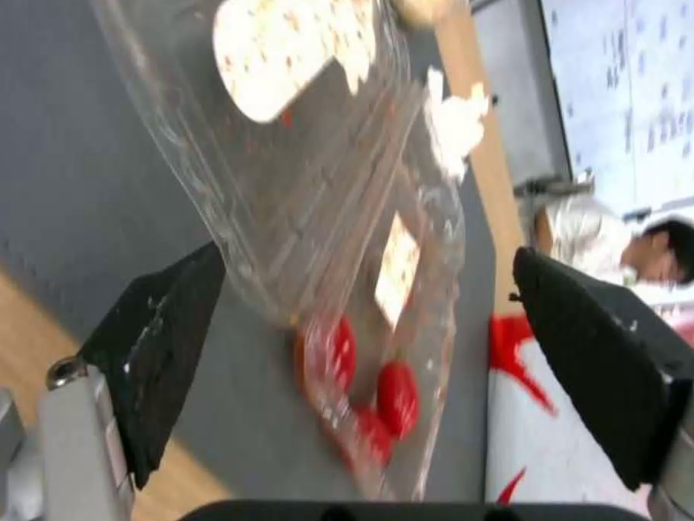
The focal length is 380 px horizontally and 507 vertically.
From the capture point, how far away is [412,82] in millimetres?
328

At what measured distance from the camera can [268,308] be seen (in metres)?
0.155

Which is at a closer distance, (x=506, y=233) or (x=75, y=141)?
(x=75, y=141)

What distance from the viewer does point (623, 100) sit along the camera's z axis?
2798 millimetres

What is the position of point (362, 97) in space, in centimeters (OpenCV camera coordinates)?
(1.0, -8.0, 24.5)

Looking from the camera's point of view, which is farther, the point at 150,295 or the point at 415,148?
the point at 415,148

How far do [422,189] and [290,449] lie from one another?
0.195 meters

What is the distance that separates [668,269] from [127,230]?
248.4 cm

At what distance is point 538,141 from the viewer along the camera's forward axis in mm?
3314

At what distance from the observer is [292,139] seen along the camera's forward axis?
0.592ft

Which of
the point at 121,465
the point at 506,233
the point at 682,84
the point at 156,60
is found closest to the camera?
the point at 121,465

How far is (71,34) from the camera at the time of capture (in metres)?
0.103

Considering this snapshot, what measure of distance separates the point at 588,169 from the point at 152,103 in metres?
3.588

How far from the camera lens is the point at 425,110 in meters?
0.333

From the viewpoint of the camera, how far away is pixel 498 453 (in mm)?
356

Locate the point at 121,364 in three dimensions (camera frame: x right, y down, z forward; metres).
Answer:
(-0.044, 0.015, 0.071)

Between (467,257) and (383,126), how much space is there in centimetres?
18.7

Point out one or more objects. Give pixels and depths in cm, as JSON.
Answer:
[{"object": "tray", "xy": [318, 174], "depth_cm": 19.4}]
